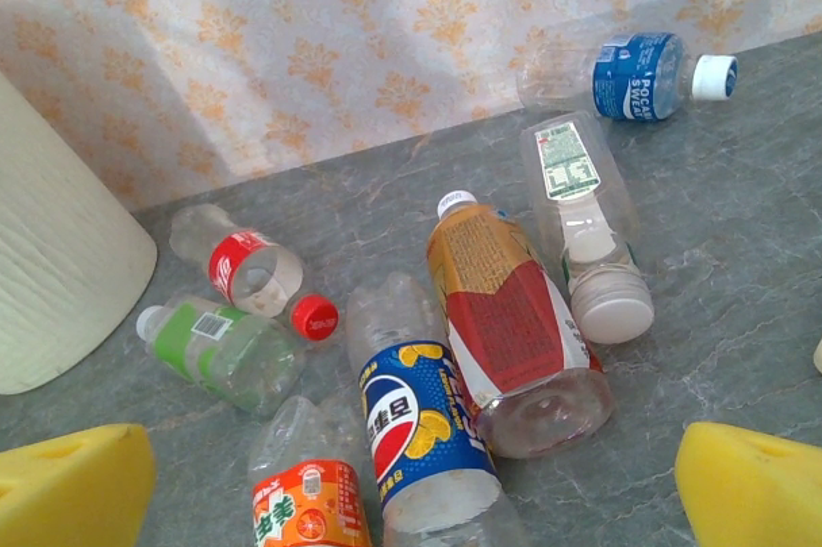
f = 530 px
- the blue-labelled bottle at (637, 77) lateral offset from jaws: right: 16.1 centimetres
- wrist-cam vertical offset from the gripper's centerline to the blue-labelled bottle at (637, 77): up: 1.8 centimetres
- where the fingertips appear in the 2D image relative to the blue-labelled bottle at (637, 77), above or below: below
